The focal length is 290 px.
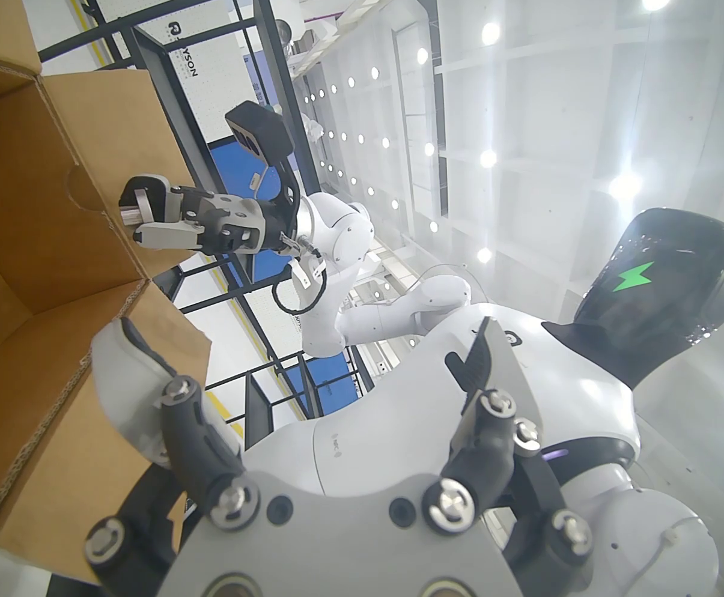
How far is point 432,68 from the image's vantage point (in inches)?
179.49

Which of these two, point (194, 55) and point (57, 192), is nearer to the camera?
point (57, 192)

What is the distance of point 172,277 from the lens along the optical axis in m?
1.15

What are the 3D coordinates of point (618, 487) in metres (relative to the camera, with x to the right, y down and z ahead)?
(0.284, 0.208, 0.303)

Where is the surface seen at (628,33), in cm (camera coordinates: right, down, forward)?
(242.6, -240.8, 246.1)

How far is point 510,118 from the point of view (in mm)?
3886

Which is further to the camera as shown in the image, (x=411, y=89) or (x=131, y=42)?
(x=411, y=89)

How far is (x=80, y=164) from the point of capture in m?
0.27

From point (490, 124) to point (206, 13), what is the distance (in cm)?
369.6

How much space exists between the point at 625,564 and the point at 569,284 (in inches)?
184.87

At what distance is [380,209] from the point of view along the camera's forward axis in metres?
7.10

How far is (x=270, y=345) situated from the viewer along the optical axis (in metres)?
3.51

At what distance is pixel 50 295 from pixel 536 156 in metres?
4.78

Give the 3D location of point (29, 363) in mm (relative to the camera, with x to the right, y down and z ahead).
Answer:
(-301, 58, 219)

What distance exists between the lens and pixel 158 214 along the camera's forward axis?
281 mm

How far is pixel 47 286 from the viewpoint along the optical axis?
30.0cm

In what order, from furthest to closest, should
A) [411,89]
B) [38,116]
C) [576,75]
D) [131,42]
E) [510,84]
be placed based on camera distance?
[411,89] → [510,84] → [576,75] → [131,42] → [38,116]

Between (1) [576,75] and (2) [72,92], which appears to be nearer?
(2) [72,92]

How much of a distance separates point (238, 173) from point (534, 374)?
9.751 ft

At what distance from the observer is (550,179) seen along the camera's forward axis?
381.4 cm

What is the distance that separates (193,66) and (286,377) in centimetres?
317.4

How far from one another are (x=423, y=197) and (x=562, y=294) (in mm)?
3031

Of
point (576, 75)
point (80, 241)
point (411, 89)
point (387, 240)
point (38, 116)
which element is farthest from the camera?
point (387, 240)
